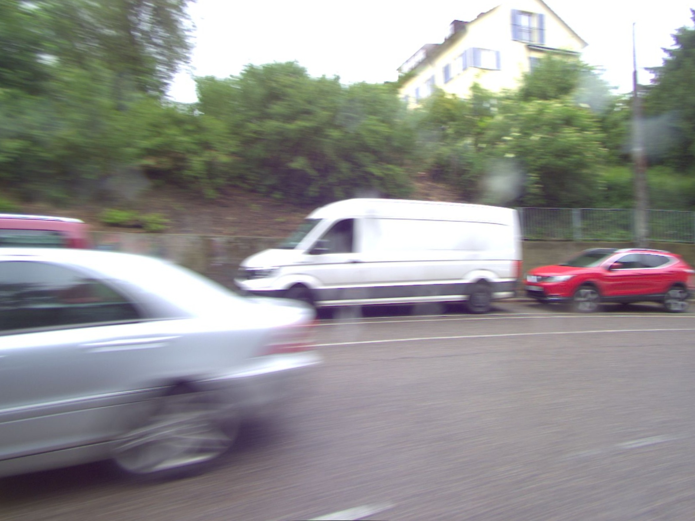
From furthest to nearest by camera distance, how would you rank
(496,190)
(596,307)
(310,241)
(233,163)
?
(496,190), (233,163), (596,307), (310,241)

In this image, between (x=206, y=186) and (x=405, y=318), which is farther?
(x=206, y=186)

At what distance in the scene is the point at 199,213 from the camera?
43.4 ft

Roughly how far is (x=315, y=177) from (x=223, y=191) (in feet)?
10.4

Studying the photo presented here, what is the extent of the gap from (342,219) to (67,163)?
315 inches

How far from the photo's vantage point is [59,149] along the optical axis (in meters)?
11.4

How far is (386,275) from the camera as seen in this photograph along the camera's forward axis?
9.27m

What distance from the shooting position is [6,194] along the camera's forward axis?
35.9 feet

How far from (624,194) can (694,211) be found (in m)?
2.51

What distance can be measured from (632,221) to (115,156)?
17755 mm

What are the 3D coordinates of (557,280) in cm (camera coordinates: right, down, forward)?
(533, 50, 1090)

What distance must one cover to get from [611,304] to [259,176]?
38.7 feet

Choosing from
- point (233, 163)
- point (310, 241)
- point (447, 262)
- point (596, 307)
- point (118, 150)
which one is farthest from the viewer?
point (233, 163)

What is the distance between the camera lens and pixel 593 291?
1097 centimetres

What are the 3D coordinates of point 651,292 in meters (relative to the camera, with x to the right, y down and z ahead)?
(7.87, 0.81, 11.18)

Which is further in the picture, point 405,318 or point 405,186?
point 405,186

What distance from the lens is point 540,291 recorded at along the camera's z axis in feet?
37.8

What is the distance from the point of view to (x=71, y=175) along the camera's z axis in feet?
38.1

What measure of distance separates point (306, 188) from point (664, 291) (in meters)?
11.1

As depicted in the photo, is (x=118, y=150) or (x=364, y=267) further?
(x=118, y=150)

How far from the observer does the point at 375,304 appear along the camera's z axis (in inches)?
423

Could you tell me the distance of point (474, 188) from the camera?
17.8 m

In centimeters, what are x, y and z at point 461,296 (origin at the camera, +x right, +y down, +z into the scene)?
(270, 82, 1012)
